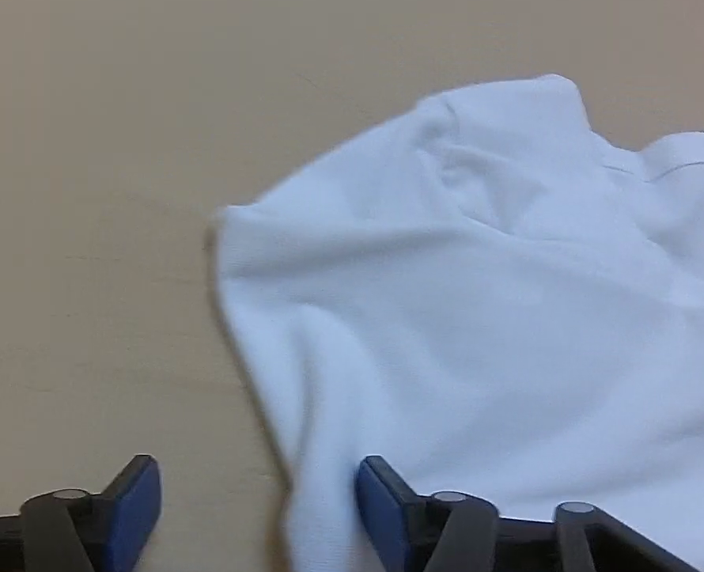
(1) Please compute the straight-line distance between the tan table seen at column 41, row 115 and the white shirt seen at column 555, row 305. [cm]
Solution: 22.4 centimeters
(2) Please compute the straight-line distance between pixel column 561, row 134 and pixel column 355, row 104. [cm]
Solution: 9.4 centimeters
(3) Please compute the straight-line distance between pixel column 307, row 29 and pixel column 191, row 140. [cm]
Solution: 9.9 centimeters
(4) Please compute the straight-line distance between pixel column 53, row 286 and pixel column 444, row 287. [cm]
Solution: 13.5 centimeters
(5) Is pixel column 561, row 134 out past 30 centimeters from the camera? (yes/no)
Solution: No
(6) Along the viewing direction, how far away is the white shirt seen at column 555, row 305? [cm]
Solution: 19.8 centimeters
